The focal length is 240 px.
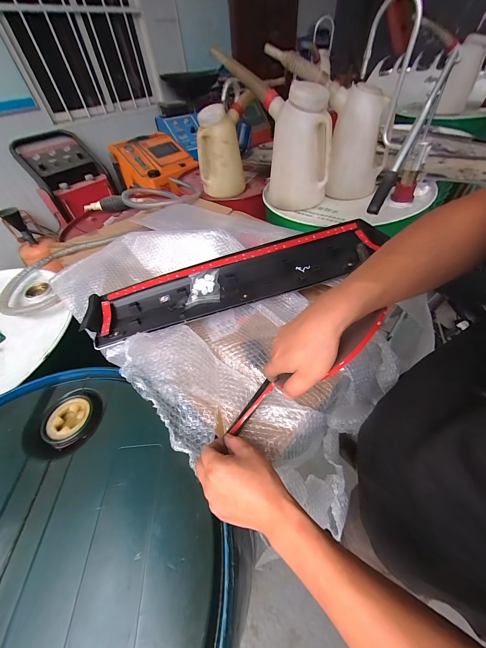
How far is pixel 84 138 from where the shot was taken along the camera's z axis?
5.606 ft

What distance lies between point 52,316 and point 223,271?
0.479 meters

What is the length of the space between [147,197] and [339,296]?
43.15 inches

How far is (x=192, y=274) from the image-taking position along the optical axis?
579mm

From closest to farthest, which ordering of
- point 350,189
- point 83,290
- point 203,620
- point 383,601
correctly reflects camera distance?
point 383,601
point 203,620
point 83,290
point 350,189

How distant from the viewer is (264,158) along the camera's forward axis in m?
1.184

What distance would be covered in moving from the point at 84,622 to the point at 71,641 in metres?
0.015

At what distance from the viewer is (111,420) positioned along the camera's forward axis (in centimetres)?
39.8

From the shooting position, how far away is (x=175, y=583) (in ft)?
0.889

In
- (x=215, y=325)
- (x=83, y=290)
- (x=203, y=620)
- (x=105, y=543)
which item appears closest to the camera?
(x=203, y=620)

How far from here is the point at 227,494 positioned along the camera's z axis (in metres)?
0.264

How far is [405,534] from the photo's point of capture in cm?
31.3

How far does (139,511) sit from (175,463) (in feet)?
0.224

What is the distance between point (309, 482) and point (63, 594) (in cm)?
39.6

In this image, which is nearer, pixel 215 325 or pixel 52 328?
pixel 215 325

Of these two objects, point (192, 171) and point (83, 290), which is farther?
point (192, 171)

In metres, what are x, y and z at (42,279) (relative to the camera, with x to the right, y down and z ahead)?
(-0.641, -0.142, 0.757)

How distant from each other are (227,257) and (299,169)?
0.438 metres

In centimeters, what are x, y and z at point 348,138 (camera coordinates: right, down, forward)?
(32.0, -56.5, 72.0)

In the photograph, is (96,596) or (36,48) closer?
(96,596)

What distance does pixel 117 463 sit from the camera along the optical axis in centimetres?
35.7

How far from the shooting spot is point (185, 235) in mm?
633

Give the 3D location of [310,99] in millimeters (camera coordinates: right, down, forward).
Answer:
(183, -611, 644)
